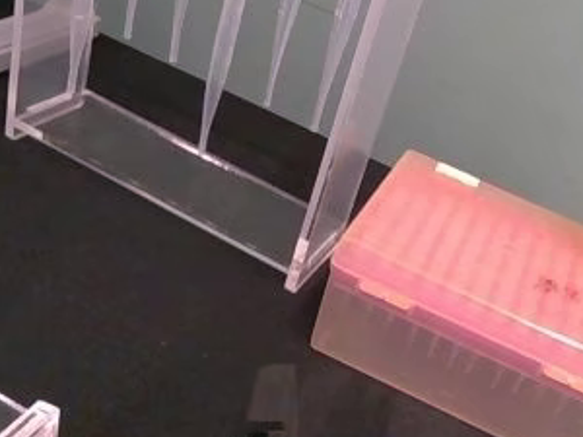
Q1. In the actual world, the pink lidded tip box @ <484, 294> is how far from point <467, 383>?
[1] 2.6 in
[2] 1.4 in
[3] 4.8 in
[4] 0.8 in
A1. 2

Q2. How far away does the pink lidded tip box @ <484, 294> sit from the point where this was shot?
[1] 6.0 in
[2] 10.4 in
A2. 2

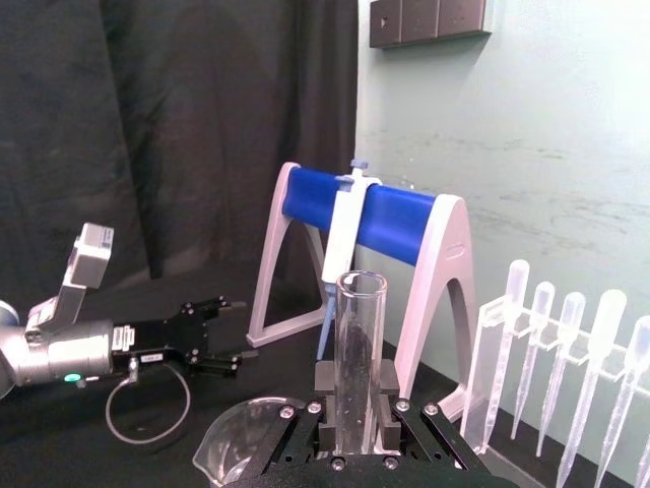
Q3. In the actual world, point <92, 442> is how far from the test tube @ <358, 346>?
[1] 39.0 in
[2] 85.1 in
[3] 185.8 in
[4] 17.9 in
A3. 4

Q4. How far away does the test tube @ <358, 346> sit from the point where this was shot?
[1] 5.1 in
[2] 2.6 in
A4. 1

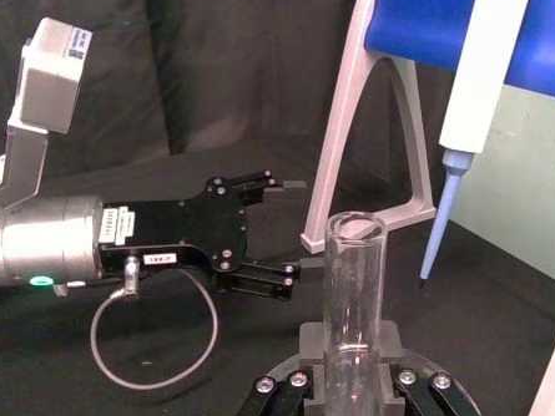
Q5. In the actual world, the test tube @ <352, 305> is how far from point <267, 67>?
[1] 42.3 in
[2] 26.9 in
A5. 2

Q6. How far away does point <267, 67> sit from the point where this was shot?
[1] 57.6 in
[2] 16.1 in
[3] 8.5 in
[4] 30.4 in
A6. 4

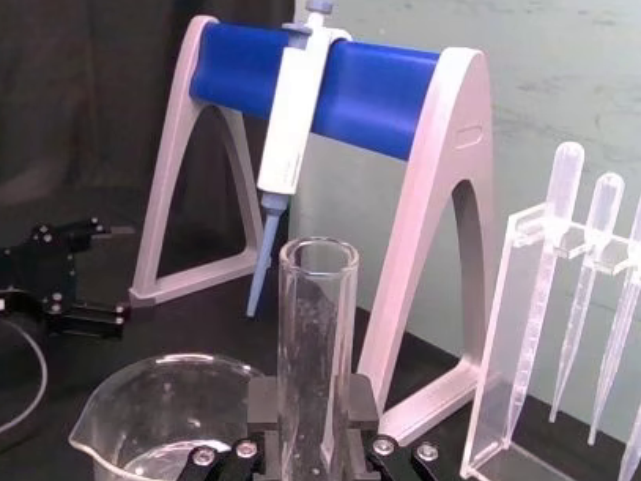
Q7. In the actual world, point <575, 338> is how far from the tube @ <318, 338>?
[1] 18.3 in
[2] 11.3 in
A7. 2

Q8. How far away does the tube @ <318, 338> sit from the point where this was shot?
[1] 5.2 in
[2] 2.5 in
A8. 1

